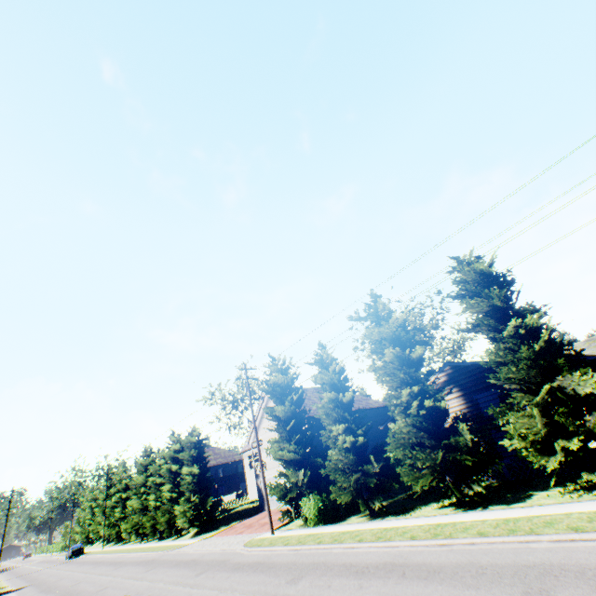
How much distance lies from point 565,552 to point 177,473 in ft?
130

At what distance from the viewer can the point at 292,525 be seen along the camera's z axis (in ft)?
70.5

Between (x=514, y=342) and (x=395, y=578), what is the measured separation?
9.89 m

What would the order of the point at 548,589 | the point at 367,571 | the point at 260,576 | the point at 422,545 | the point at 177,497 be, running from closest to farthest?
the point at 548,589
the point at 367,571
the point at 422,545
the point at 260,576
the point at 177,497

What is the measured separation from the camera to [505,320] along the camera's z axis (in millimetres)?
13750

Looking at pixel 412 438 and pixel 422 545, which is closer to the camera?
pixel 422 545

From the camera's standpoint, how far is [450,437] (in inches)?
606

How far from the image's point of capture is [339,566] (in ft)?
35.7

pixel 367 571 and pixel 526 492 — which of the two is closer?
pixel 367 571

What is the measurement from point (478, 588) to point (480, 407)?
1211cm

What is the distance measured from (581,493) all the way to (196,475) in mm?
33099

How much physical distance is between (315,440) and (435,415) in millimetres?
16429

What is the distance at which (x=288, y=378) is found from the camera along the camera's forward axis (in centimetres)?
2459

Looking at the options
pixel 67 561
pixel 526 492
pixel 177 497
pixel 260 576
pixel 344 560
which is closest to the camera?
pixel 344 560

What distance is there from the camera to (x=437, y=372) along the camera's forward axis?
1886 centimetres

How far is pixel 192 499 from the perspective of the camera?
3111cm

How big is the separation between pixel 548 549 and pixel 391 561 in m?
4.66

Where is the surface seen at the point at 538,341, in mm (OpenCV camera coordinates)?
(9618, 1730, 11906)

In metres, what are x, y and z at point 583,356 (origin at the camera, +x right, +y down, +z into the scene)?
(12.19, 2.49, 12.73)

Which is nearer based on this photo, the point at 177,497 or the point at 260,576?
the point at 260,576

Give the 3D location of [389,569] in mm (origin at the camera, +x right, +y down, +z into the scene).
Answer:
(2891, 8554, 9391)

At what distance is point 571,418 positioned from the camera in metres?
11.0

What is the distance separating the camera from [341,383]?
20094mm
